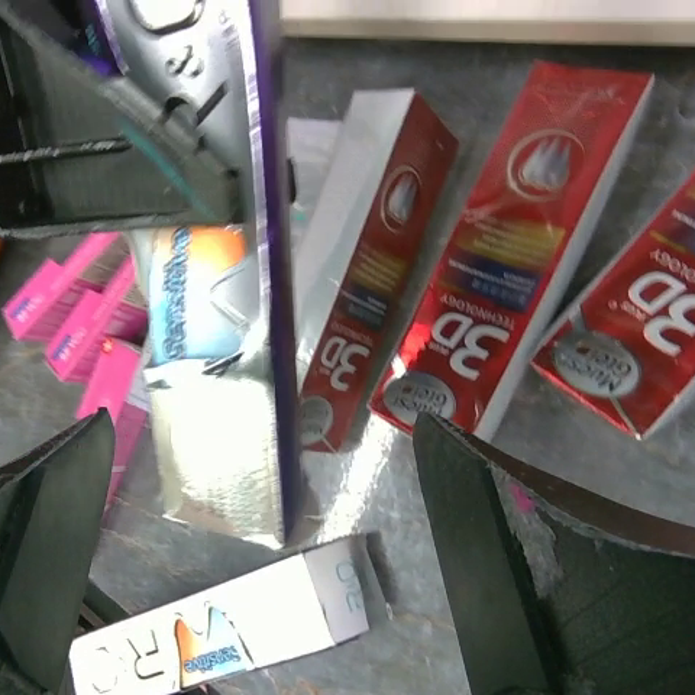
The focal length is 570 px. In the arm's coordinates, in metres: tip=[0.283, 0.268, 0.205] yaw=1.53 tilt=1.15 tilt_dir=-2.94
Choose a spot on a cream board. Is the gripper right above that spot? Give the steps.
Cream board: at (607, 25)
Going straight down, the gripper lands at: (283, 430)
Offset right in the image ≈ 0.106 m
Offset up in the image ≈ 0.180 m
Image right, in the arm's axes = (cos(yaw), sin(yaw)) = (cos(1.53), sin(1.53)) = (0.041, 0.999)
Image up, in the arm's axes = (-sin(yaw), cos(yaw)) = (-0.999, 0.041)
Move = offset right * image right + offset up * image up = 0.106 * (0.041, 0.999) + 0.180 * (-0.999, 0.041) = (-0.175, 0.113) m
Goal = tip + move = (0.283, 0.268) + (-0.175, 0.113) = (0.108, 0.381) m
Length of the move = sqrt((-0.175)^2 + 0.113^2) = 0.208 m
Lined up (within 0.02 m)? 0.208 >= 0.02, so no
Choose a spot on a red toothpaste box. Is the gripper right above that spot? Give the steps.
Red toothpaste box: at (536, 201)
Going straight down, the gripper lands at: (283, 430)
Offset right in the image ≈ 0.068 m
Offset up in the image ≈ 0.116 m
Image right, in the arm's axes = (cos(yaw), sin(yaw)) = (cos(1.53), sin(1.53)) = (0.041, 0.999)
Image up, in the arm's axes = (-sin(yaw), cos(yaw)) = (-0.999, 0.041)
Move = offset right * image right + offset up * image up = 0.068 * (0.041, 0.999) + 0.116 * (-0.999, 0.041) = (-0.113, 0.073) m
Goal = tip + move = (0.283, 0.268) + (-0.113, 0.073) = (0.170, 0.341) m
Length of the move = sqrt((-0.113)^2 + 0.073^2) = 0.135 m
Lined up (within 0.02 m)? 0.135 >= 0.02, so no
